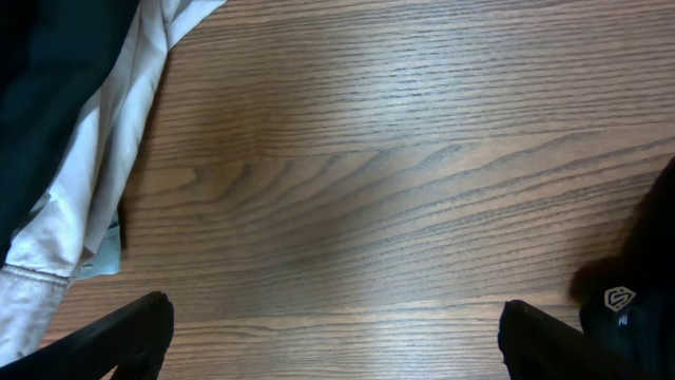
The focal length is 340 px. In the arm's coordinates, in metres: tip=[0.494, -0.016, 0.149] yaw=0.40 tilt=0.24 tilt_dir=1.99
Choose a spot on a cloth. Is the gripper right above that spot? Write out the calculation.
Cloth: at (57, 241)
Spot straight below the gripper: (338, 193)
Offset right in the image ≈ -0.135 m
Offset up in the image ≈ -0.006 m
Image right, in the arm's axes = (cos(yaw), sin(yaw)) = (cos(0.40), sin(0.40)) = (0.921, 0.389)
Image up, in the arm's axes = (-sin(yaw), cos(yaw)) = (-0.389, 0.921)
Move = offset right * image right + offset up * image up = -0.135 * (0.921, 0.389) + (-0.006) * (-0.389, 0.921) = (-0.122, -0.058) m
Goal = tip + move = (0.494, -0.016) + (-0.122, -0.058) = (0.372, -0.074) m
Length of the move = sqrt((-0.122)^2 + (-0.058)^2) = 0.135 m
Lined up (within 0.02 m)? 0.135 >= 0.02, so no
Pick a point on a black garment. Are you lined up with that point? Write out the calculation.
Black garment: at (61, 35)
Spot straight below the gripper: (338, 193)
Offset right in the image ≈ -0.117 m
Offset up in the image ≈ 0.086 m
Image right, in the arm's axes = (cos(yaw), sin(yaw)) = (cos(0.40), sin(0.40)) = (0.921, 0.389)
Image up, in the arm's axes = (-sin(yaw), cos(yaw)) = (-0.389, 0.921)
Move = offset right * image right + offset up * image up = -0.117 * (0.921, 0.389) + 0.086 * (-0.389, 0.921) = (-0.141, 0.034) m
Goal = tip + move = (0.494, -0.016) + (-0.141, 0.034) = (0.353, 0.018) m
Length of the move = sqrt((-0.141)^2 + 0.034^2) = 0.145 m
Lined up (within 0.02 m)? 0.145 >= 0.02, so no
